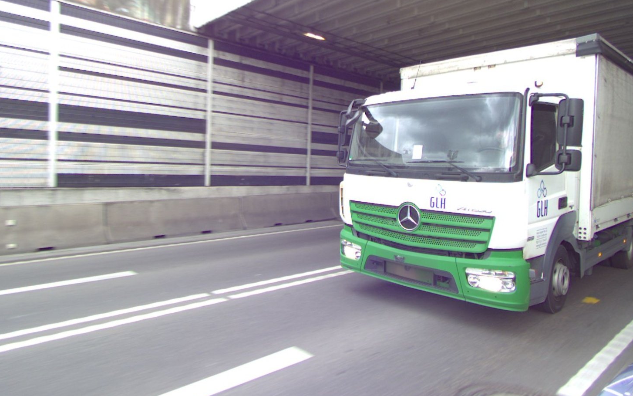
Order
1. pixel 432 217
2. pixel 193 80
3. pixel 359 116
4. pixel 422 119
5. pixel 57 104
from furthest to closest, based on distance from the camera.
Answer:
pixel 193 80
pixel 57 104
pixel 422 119
pixel 359 116
pixel 432 217

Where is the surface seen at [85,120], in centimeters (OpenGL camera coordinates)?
(-534, 172, -940)

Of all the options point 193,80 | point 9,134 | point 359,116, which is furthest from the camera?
point 193,80

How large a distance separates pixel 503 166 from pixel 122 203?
748 centimetres

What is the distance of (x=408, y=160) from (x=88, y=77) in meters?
7.95

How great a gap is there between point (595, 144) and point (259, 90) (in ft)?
31.1

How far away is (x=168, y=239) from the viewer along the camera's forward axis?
367 inches

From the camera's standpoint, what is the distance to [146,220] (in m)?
9.29

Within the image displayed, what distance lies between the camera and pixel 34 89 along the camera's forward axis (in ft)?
28.3

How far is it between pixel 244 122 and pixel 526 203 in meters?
9.57

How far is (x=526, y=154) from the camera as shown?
172 inches

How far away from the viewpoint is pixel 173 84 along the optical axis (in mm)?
10958

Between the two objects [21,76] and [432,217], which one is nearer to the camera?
[432,217]

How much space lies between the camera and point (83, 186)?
31.4ft

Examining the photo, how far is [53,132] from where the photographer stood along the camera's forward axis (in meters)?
8.98

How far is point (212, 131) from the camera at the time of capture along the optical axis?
11929 mm

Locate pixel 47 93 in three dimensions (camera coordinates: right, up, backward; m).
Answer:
(-5.88, 2.18, -8.81)

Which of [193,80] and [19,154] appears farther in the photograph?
[193,80]

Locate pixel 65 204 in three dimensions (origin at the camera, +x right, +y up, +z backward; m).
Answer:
(-5.67, -0.16, -9.24)

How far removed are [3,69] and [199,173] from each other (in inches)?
202

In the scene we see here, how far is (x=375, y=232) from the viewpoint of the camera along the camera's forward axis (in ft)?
18.2

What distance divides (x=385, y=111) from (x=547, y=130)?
191 cm

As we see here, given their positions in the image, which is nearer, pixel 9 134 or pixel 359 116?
pixel 359 116
